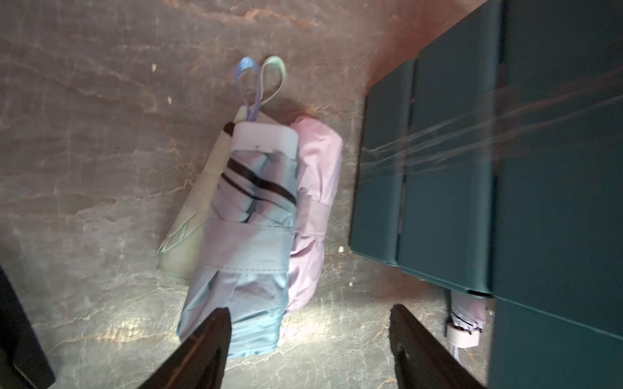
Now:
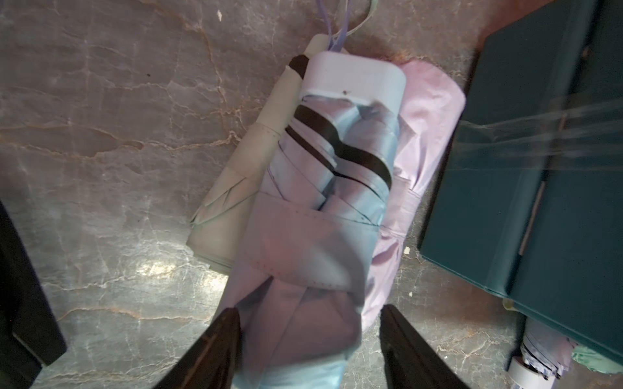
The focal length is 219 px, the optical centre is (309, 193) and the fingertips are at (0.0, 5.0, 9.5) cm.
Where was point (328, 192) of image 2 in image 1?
[251, 211]
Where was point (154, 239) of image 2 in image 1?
[129, 271]
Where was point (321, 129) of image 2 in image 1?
[242, 172]
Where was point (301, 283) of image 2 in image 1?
[237, 271]
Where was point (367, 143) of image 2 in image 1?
[272, 177]
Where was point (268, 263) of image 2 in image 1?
[215, 263]
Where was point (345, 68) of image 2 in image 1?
[255, 132]
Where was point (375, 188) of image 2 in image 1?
[279, 203]
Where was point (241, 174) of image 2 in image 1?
[195, 209]
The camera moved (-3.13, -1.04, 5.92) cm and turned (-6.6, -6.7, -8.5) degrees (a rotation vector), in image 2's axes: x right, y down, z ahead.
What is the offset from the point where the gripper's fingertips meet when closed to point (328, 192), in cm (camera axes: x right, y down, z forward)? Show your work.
Match in image 1: (251, 211)
Lens distortion: small
With the camera's turn undone = (251, 211) rotated by (6.6, 6.7, 8.5) degrees = (278, 179)
Disparity in x = 278 - 328 = -50 px
Pixels from centre = 278 - 309 = -31 px
Depth = (focal length * move right - pixels from centre * move ahead) / disparity = (219 * (-3.13) - (-31) * 5.92) / (-50) = (-685.47 - (-183.52)) / (-50) = -501.95 / (-50) = 10.0 cm
Right of the camera = (x - centre x) * depth / focal length = (328 - 309) * 10.0 / 219 = 0.9 cm
Down from the camera = (y - centre y) * depth / focal length = (192 - 193) * 10.0 / 219 = 0.0 cm
Offset = (right, down, depth) - fingertips = (0.9, 0.0, 10.0) - (0.0, 5.0, 9.5) = (0.9, -5.0, 0.5) cm
Between the fingers? no
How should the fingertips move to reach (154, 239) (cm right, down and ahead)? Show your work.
Match in image 1: (129, 271)
Lens distortion: small, but non-square pixels can throw off triangulation
Estimated depth: about 14.6 cm
Right of the camera: about -10.3 cm
Down from the camera: about 2.9 cm
Offset = (right, down, depth) - fingertips = (-10.3, 2.9, 14.6) - (0.0, 5.0, 9.5) = (-10.3, -2.1, 5.1) cm
Between the fingers? no
